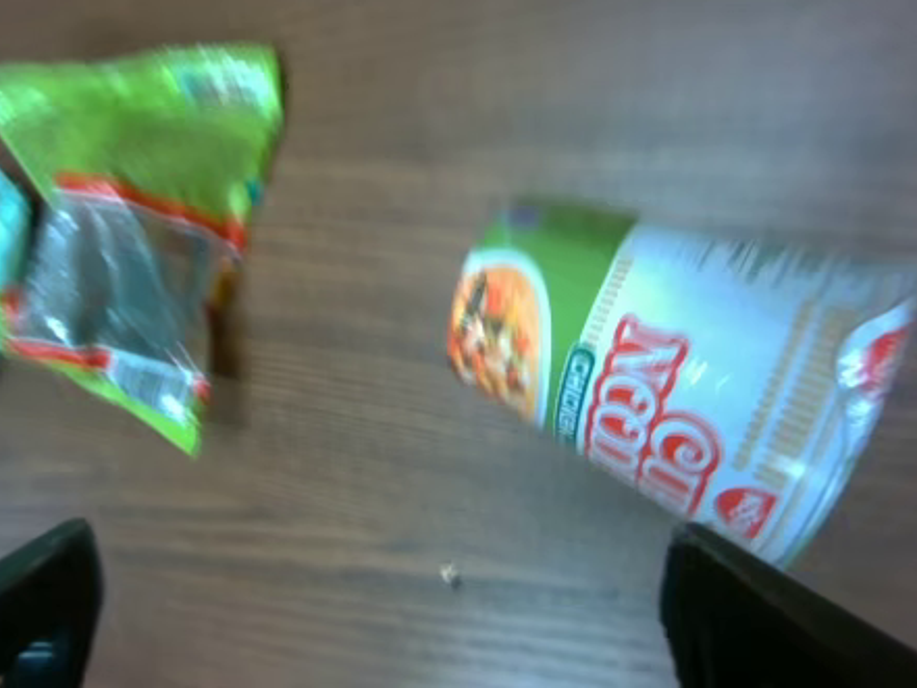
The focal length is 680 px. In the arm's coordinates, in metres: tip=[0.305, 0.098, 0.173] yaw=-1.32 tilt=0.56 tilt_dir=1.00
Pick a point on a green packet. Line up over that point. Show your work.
Green packet: at (138, 134)
Going straight down, the gripper lands at: (530, 419)
Gap right in the image ≈ -0.172 m
Gap up in the image ≈ 0.104 m
Image right, in the arm's axes = (cos(yaw), sin(yaw)) = (cos(-1.32), sin(-1.32)) = (0.248, -0.969)
Image up, in the arm's axes = (-sin(yaw), cos(yaw)) = (0.969, 0.248)
Move = gap right · image right + gap up · image up = -0.172 · (0.248, -0.969) + 0.104 · (0.969, 0.248) = (0.058, 0.192) m
Target = tip + move = (0.305, 0.098) + (0.058, 0.192) = (0.363, 0.290) m
Length of the move = √(0.058² + 0.192²) = 0.201 m
Lined up already (within 0.02 m)? 0.201 ≥ 0.02, so no
